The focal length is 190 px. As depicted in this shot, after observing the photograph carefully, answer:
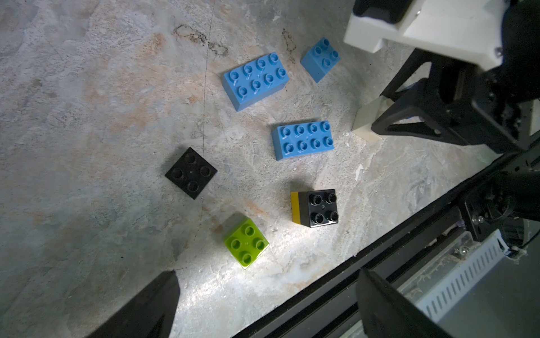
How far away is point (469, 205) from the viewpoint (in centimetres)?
28.4

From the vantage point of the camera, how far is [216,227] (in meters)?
0.186

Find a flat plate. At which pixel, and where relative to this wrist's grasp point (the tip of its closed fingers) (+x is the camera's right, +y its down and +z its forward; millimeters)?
(191, 173), offset (-66, -49, 71)

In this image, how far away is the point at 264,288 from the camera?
0.195m

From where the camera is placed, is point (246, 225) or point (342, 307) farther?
point (342, 307)

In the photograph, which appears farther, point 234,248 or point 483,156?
point 483,156

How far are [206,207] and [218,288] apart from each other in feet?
0.240

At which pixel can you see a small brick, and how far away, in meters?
[246, 244], 0.174 meters

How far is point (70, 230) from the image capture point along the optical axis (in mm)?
154

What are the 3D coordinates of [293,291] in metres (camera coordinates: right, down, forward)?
(0.028, 0.120, 0.203)

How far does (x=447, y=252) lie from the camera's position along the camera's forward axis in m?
0.266

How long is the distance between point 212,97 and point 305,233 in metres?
0.171

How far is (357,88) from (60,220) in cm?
34.0

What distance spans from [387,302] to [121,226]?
0.639 ft

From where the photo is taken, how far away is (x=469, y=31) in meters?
0.114

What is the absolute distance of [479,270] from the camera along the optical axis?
286mm

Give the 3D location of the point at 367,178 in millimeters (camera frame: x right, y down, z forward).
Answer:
(132, 8, 247)

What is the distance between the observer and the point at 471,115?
12.5cm

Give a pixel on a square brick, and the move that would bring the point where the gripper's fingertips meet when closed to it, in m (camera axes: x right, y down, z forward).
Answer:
(320,60), offset (0.062, -0.172, 0.124)
